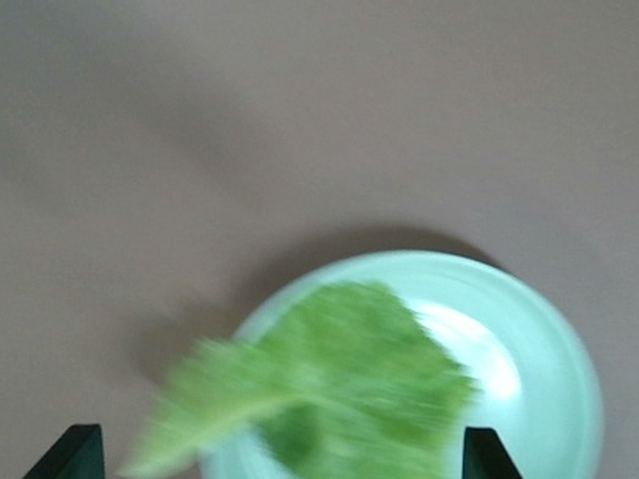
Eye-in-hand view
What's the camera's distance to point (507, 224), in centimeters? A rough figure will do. 32 cm
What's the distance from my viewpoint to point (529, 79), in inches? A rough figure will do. 12 in
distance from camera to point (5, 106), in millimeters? 287 mm
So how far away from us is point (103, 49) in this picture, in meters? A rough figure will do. 0.29 m
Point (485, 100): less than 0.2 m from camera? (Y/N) N
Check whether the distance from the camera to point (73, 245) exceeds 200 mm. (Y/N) Y
